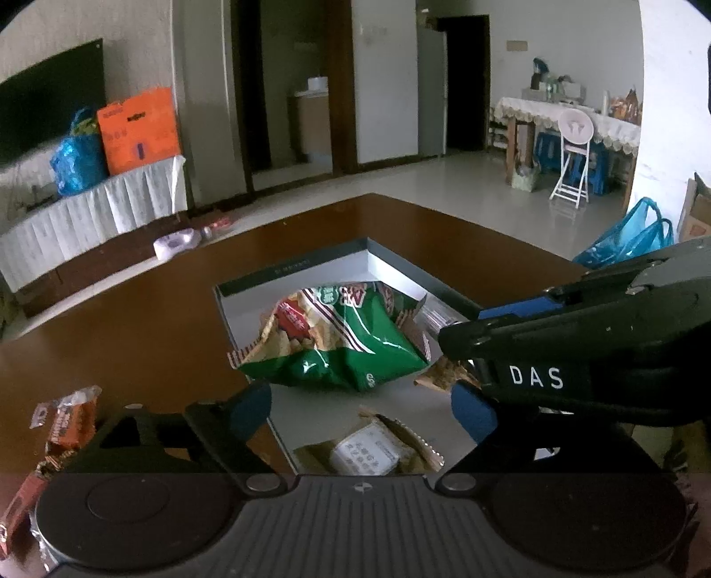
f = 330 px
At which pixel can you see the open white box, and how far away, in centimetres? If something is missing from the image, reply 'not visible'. 293,268, 32 centimetres
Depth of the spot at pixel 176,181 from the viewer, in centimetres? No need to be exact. around 145 centimetres
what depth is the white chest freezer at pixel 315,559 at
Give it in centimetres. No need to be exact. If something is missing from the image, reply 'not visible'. not visible
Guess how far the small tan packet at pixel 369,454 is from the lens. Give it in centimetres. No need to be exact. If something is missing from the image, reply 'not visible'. around 15 centimetres
